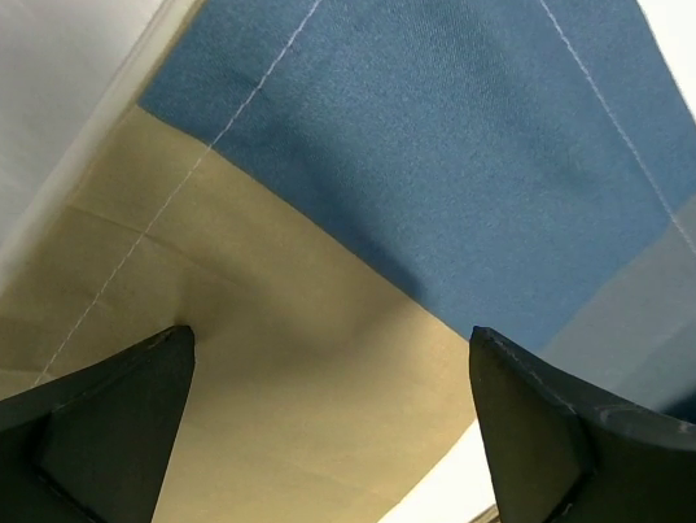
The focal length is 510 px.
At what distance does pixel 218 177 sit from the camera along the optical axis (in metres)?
0.130

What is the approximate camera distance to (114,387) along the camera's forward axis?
100mm

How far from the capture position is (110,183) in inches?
4.83

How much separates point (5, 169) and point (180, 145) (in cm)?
3.9

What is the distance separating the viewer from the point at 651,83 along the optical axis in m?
0.163

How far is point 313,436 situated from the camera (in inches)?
7.23

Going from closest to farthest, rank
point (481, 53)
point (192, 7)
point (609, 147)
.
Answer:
point (192, 7) → point (481, 53) → point (609, 147)

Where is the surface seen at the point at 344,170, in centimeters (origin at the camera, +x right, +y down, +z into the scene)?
(-0.1, -2.5, 14.2)

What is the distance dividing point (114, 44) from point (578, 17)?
0.401 ft

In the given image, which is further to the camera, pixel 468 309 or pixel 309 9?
pixel 468 309

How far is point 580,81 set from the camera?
154mm

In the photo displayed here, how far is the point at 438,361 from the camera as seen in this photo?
188 millimetres

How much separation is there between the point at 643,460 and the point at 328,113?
10.4 centimetres

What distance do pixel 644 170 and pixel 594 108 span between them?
37mm

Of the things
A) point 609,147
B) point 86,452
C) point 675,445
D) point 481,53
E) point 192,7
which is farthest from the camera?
point 609,147

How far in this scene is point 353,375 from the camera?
0.177 metres

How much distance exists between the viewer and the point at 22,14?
103 mm

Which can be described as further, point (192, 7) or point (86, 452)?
point (192, 7)

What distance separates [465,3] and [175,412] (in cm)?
13.1

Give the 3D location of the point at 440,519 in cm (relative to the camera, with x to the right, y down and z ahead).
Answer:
(4.4, 12.4, 23.8)

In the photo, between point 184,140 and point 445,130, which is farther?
point 445,130

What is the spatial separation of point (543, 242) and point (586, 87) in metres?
0.052

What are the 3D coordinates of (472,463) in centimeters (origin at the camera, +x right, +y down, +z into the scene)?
(5.6, 9.1, 22.5)
